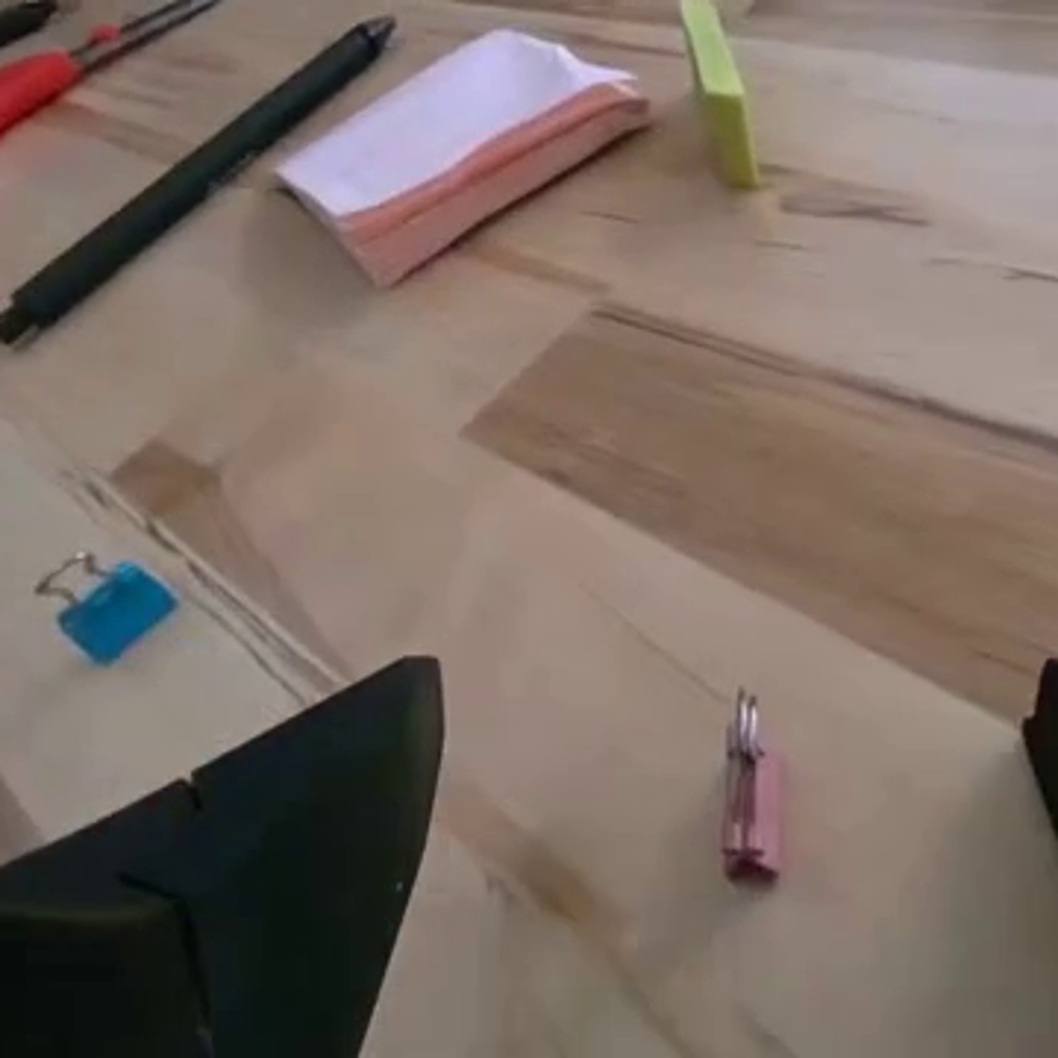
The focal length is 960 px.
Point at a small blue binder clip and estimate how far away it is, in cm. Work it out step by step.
Pixel: (104, 618)
Endpoints: (67, 634), (136, 566)
Size in pixels = √((136 − 67)² + (634 − 566)²) = 97 px
Actual size ≈ 1.5 cm
Depth = focal length × actual size ÷ size in pixels = 960 × 1.5 ÷ 97 = 14.8 cm
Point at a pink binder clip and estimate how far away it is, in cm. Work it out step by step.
Pixel: (750, 806)
Endpoints: (752, 695), (752, 880)
Size in pixels = 880 − 695 = 185 px
Actual size ≈ 2.2 cm
Depth = focal length × actual size ÷ size in pixels = 960 × 2.2 ÷ 185 = 11.4 cm
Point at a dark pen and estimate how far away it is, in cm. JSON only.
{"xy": [221, 157], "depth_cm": 25.7}
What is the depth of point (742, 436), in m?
0.157
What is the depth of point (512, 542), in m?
0.155
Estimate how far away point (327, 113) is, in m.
0.271
